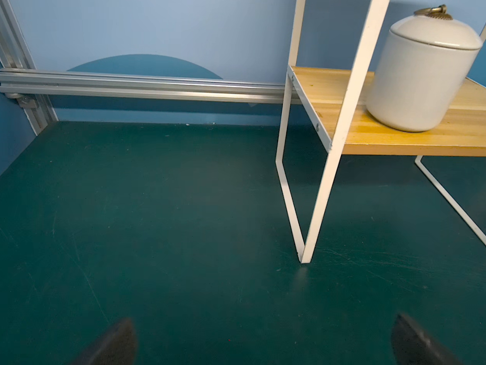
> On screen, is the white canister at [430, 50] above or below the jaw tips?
above
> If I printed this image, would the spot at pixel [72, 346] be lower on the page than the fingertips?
yes
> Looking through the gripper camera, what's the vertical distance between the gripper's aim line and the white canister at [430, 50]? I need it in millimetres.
76 mm up
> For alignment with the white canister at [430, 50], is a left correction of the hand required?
no
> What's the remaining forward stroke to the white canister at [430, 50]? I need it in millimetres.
162 mm
